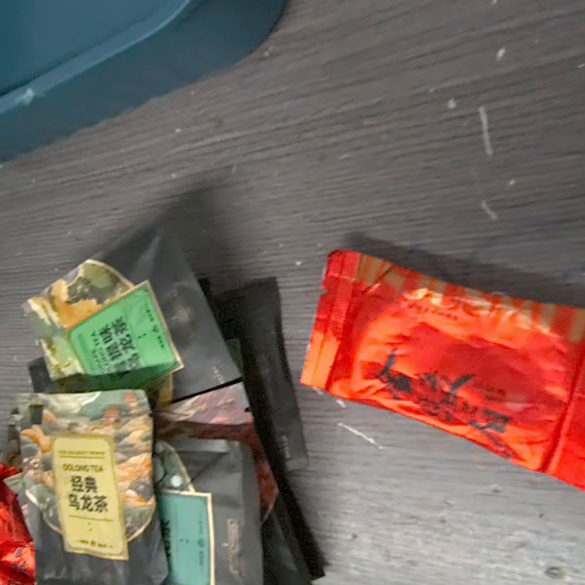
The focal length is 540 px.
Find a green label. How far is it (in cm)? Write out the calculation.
Location: (124, 347)
Edge pixels: (105, 306), (144, 385)
Size in pixels = sqrt((144 - 105)^2 + (385 - 306)^2) = 88 px
Actual size ≈ 3.7 cm
Distance from the camera = focal length * actual size / size in pixels = 540 * 3.7 / 88 = 22.7 cm
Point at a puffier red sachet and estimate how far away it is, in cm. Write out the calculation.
Location: (504, 370)
Edge pixels: (443, 428), (483, 292)
Size in pixels = sqrt((483 - 443)^2 + (428 - 292)^2) = 142 px
Actual size ≈ 4.8 cm
Distance from the camera = focal length * actual size / size in pixels = 540 * 4.8 / 142 = 18.3 cm
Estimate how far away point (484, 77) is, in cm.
19.5
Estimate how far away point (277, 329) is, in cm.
23.9
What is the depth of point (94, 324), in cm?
24.3
